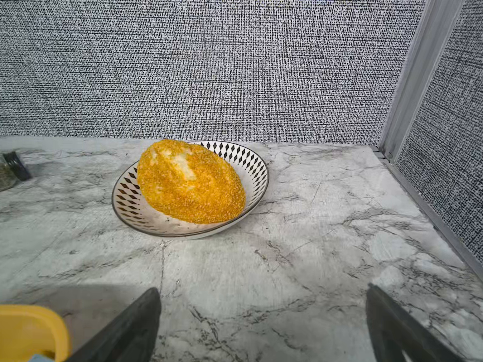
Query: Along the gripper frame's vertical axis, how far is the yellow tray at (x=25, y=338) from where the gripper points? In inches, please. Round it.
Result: 2 inches down
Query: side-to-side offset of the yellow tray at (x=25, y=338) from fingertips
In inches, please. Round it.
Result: 6 inches left
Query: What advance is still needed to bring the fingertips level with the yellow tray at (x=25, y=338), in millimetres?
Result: ~11 millimetres
